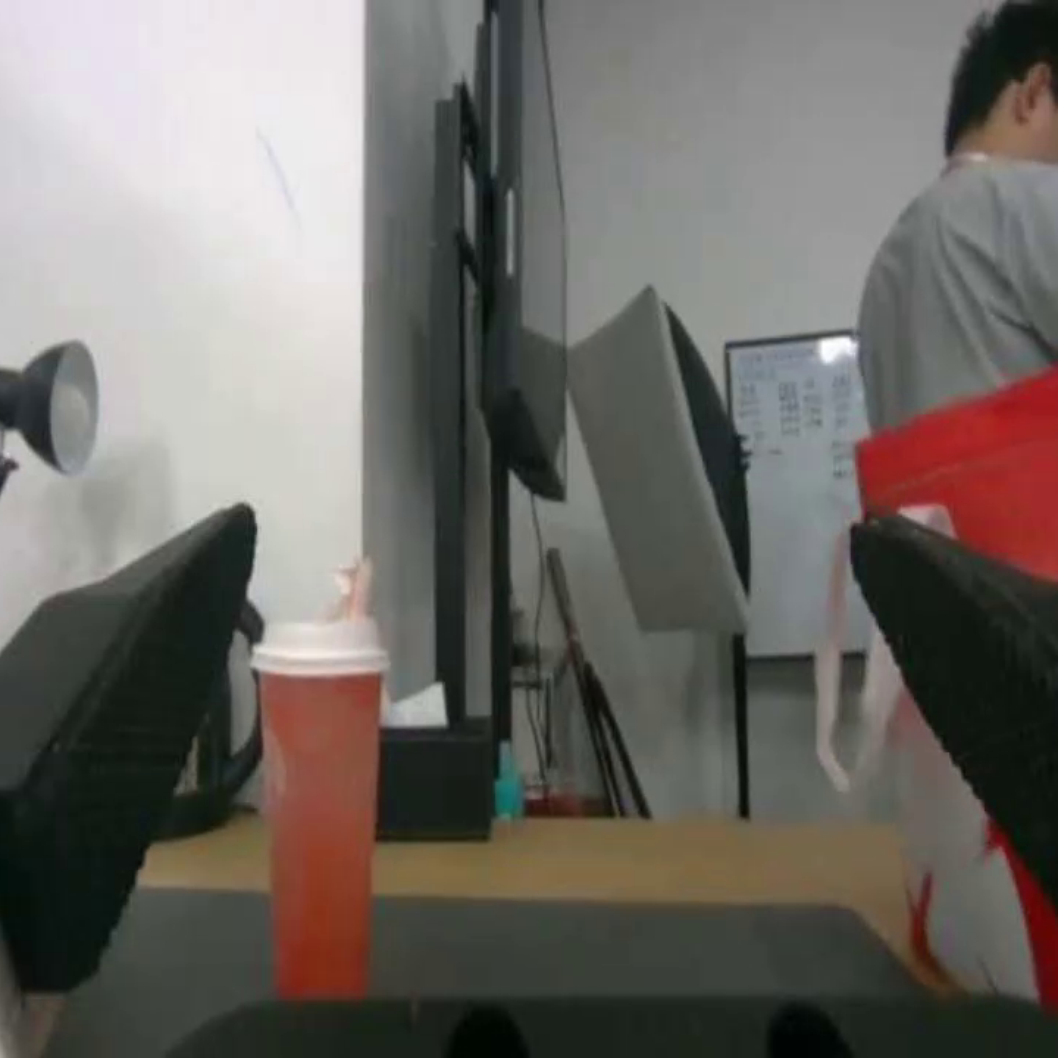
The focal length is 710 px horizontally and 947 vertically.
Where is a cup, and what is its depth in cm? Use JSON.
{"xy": [322, 670], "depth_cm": 42.4}
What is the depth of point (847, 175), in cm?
296.9
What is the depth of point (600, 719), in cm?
293.5
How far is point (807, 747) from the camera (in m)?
3.017
